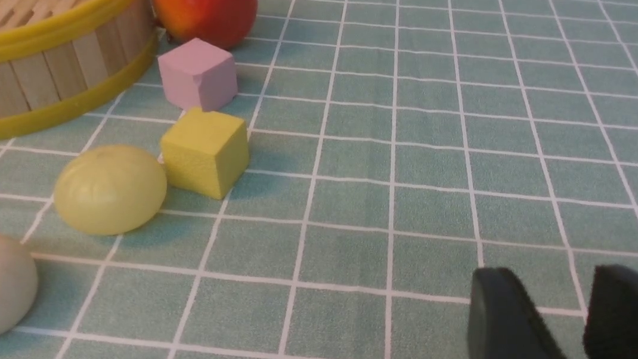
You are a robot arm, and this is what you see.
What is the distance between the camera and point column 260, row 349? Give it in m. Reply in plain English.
I'd say 0.247m.

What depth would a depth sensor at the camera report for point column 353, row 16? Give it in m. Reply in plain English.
That's 0.475m.

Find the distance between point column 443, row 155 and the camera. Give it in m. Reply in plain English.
The camera is 0.345m from point column 443, row 155.

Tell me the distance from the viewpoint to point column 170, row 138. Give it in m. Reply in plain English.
Point column 170, row 138 sits about 0.298m away.

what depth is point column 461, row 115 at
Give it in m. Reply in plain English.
Approximately 0.376m.

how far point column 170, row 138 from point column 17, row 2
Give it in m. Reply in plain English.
approx 0.225m

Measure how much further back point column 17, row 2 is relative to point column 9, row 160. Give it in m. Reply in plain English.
By about 0.087m.

